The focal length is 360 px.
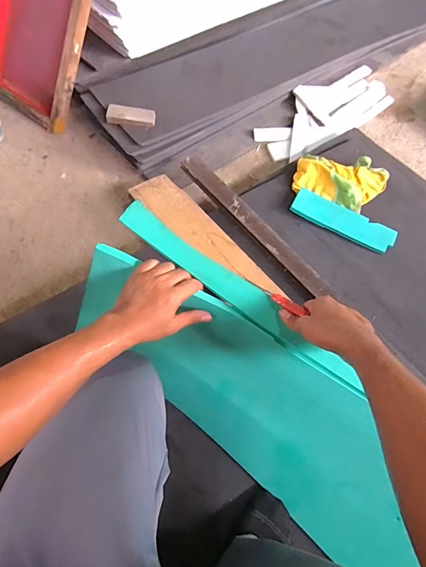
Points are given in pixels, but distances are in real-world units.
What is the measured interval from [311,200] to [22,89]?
3.322 ft

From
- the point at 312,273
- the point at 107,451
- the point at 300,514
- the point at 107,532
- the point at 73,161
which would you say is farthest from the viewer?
the point at 73,161

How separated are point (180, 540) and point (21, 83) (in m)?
1.362

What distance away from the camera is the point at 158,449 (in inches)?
20.93

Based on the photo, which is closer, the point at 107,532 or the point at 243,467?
the point at 107,532

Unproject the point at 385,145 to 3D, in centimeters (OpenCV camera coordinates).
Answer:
(56.5, -45.2, 117.4)

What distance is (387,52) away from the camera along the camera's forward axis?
130.3 centimetres

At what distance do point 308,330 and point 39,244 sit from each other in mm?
779

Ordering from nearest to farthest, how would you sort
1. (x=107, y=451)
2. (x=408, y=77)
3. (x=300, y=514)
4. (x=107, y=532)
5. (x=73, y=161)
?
1. (x=107, y=532)
2. (x=107, y=451)
3. (x=300, y=514)
4. (x=73, y=161)
5. (x=408, y=77)

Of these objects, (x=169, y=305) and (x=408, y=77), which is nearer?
(x=169, y=305)

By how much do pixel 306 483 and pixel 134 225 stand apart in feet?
1.705

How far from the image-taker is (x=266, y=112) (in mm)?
1150

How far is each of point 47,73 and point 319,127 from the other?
916 millimetres

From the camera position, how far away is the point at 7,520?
443mm

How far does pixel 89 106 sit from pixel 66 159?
0.583ft

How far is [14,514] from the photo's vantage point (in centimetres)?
44.5

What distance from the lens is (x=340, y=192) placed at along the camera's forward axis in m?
0.964

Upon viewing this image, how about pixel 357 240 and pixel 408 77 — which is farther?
pixel 408 77

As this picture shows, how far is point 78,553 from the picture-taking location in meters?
0.407

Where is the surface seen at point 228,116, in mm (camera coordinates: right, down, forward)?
(46, -509, 1089)

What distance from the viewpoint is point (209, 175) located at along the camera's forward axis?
97.7cm

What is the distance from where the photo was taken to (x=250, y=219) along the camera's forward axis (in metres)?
0.920

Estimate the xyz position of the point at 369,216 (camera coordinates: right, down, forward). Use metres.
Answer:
(0.418, -0.178, 0.953)
